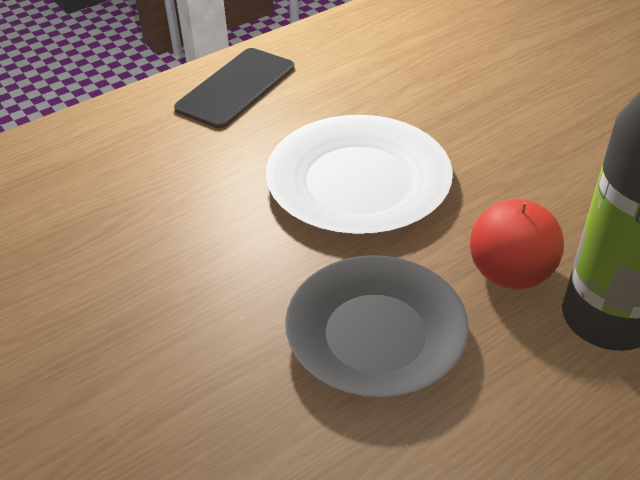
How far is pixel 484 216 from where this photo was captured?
0.656 meters

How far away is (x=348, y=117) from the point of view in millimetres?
834

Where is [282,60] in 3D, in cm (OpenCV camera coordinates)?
(-4.4, -21.2, 93.2)

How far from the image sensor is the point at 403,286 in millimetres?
668

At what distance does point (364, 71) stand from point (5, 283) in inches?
18.36

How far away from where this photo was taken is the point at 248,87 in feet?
2.930

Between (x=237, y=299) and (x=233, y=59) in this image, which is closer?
(x=237, y=299)

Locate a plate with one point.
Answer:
[376, 326]

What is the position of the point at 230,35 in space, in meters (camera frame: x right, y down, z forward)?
(-0.291, -0.665, 2.568)

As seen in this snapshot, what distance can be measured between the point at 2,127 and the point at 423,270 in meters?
1.878

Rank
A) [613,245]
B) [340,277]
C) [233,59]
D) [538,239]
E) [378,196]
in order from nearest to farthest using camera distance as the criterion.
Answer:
[613,245] < [538,239] < [340,277] < [378,196] < [233,59]

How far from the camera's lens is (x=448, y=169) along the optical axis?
2.521 ft

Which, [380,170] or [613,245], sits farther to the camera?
[380,170]

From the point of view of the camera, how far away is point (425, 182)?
76.4cm

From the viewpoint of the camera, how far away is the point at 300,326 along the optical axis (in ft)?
2.078

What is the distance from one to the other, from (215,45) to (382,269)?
1.631 metres

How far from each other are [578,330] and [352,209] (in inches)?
9.19

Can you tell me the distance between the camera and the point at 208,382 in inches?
24.18
